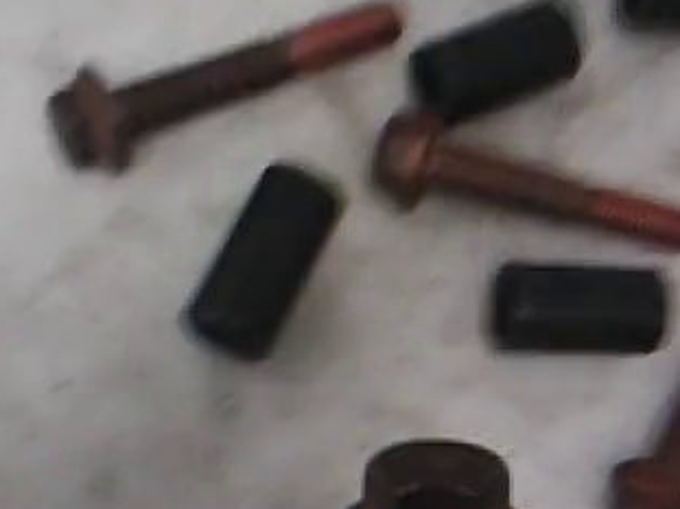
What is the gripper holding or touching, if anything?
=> No gripper or grasped object is visible
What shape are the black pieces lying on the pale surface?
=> Short cylinders
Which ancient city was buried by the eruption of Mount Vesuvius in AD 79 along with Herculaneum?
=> Pompeii was buried by that eruption.
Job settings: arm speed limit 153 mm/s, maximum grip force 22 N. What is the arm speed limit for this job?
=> 153 mm/s
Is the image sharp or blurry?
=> Blurry
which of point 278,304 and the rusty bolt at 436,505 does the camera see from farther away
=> Point 278,304.
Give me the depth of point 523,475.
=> Approx. 21.4 centimeters.
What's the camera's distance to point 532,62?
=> Approx. 23.0 centimeters.
